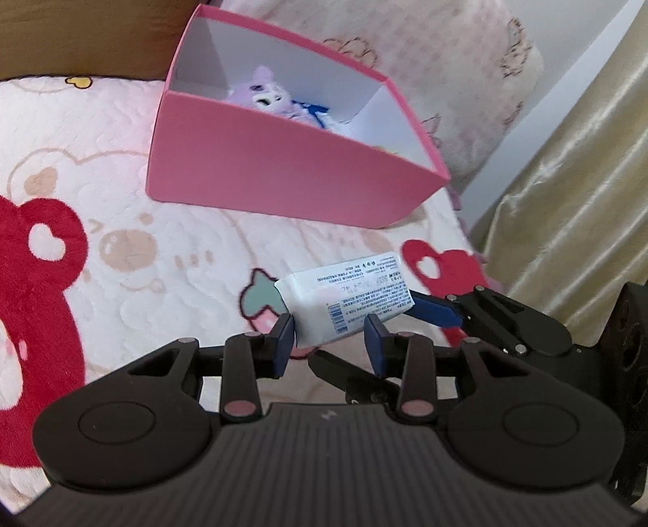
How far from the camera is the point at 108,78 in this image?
243 mm

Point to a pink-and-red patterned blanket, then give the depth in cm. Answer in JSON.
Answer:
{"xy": [101, 243], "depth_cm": 18.3}

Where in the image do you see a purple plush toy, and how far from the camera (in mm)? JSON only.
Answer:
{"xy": [265, 91], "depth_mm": 262}

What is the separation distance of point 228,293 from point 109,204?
127 mm

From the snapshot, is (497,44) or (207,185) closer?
(207,185)

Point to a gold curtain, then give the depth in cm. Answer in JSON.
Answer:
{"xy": [579, 182], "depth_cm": 53.3}

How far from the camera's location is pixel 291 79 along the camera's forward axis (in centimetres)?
35.8

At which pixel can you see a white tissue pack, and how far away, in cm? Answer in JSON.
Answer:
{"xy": [348, 300], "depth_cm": 16.1}

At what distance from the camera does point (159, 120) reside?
0.520 feet

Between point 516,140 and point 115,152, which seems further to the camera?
point 516,140

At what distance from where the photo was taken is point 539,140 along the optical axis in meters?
0.718

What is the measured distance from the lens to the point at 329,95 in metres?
0.399

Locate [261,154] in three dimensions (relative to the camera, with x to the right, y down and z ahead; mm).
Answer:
(-48, -71, 212)

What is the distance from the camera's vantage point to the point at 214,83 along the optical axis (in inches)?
13.03

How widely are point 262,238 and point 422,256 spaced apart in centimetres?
21.6

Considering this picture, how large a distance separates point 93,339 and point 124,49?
30.2 centimetres

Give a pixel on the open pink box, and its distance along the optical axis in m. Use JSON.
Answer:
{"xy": [284, 170], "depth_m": 0.234}

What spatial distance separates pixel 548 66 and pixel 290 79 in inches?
31.29

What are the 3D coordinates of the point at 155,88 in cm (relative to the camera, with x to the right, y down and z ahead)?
(-20.5, -19.3, 28.0)

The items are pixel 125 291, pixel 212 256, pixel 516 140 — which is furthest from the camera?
pixel 516 140

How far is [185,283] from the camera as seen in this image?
0.211 metres

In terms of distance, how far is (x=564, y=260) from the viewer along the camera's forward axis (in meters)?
0.594
